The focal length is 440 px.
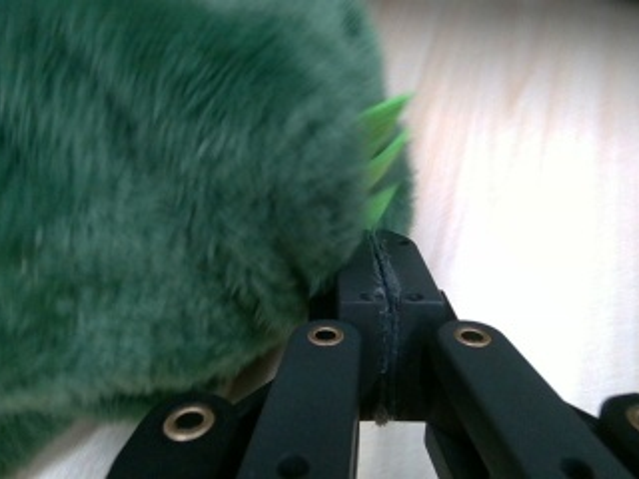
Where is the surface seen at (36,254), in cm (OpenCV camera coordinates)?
(-6.8, 0.4, 10.6)

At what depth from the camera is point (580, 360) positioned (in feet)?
0.421

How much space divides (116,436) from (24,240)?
0.167 ft

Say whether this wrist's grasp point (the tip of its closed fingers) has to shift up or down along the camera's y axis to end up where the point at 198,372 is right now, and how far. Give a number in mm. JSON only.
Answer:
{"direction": "down", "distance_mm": 22}

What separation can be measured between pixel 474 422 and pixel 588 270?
111 millimetres

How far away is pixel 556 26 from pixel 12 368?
24.7 centimetres

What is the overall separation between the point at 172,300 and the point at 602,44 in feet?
0.725

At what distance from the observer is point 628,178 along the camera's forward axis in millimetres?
162

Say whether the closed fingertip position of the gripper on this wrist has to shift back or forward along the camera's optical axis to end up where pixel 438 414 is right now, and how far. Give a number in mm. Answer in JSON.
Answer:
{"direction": "back", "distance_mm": 40}

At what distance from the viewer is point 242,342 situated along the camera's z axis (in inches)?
3.82

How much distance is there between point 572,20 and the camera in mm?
206

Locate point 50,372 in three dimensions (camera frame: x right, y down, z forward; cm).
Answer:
(-5.6, 2.8, 9.2)

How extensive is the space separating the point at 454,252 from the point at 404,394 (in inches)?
2.89

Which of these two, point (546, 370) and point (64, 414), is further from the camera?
point (546, 370)

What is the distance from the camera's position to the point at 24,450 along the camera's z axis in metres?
0.098

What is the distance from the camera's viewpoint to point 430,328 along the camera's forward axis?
8.0 centimetres

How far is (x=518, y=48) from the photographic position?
195 mm

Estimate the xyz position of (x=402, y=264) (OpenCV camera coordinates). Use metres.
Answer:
(0.018, 0.005, 0.095)

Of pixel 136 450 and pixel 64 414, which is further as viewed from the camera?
pixel 64 414

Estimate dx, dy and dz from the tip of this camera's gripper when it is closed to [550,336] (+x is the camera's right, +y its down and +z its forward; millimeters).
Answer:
(58, 23, 18)

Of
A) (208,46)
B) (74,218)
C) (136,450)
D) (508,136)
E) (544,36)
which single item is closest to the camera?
(136,450)

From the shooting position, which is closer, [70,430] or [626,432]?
[626,432]

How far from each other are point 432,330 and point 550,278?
0.082 meters

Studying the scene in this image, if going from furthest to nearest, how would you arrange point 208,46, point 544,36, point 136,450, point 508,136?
point 544,36 → point 508,136 → point 208,46 → point 136,450

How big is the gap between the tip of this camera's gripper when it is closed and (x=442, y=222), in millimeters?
49

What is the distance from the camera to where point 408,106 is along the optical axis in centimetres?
17.5

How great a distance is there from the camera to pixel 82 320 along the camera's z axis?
0.094 m
